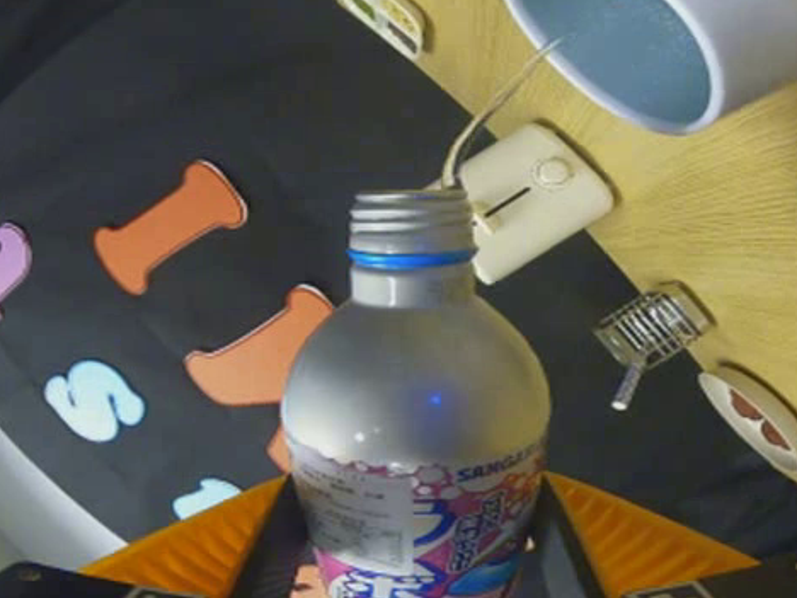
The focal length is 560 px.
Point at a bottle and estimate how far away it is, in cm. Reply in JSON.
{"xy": [412, 401], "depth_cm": 10.4}
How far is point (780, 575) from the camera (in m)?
0.07
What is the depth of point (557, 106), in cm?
42.7
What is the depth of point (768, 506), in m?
0.85
